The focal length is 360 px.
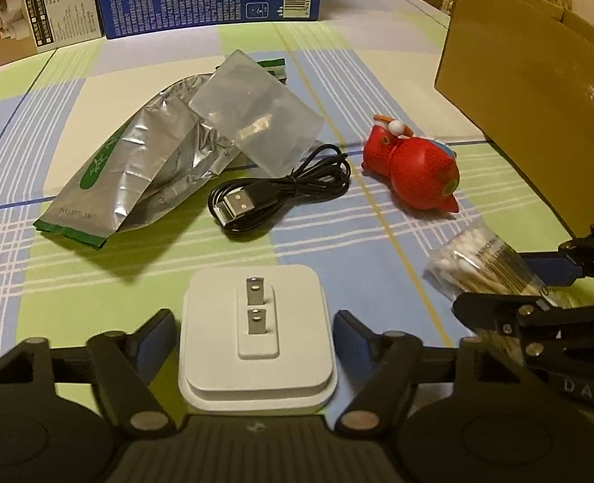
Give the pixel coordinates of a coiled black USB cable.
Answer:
[280,195]

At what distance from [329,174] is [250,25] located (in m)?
0.289

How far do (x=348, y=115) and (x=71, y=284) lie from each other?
0.235m

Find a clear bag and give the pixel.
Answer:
[255, 117]

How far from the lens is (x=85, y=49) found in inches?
13.31

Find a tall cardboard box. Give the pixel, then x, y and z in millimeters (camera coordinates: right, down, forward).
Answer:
(531,82), at (187, -119, 217)

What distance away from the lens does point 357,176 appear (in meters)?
0.237

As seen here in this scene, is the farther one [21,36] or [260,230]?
[21,36]

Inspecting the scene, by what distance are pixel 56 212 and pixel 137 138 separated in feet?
0.214

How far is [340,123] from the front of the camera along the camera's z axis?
27.2 centimetres

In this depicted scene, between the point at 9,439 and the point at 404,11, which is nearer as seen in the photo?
the point at 9,439

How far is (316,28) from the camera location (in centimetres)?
39.7

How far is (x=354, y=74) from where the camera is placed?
0.327m

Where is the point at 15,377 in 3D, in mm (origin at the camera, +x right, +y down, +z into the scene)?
(-69, 35, 65)

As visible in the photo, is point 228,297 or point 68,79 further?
point 68,79

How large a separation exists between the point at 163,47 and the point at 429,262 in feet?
1.142

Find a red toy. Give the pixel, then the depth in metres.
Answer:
[415, 166], 0.197 metres

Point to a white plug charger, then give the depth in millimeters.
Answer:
(211, 334), 127 millimeters

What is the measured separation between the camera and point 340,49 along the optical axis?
0.362 m

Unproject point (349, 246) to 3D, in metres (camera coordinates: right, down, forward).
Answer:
(0.029, 0.003, 0.201)

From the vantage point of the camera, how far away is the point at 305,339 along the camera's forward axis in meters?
0.129

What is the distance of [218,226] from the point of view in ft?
0.656
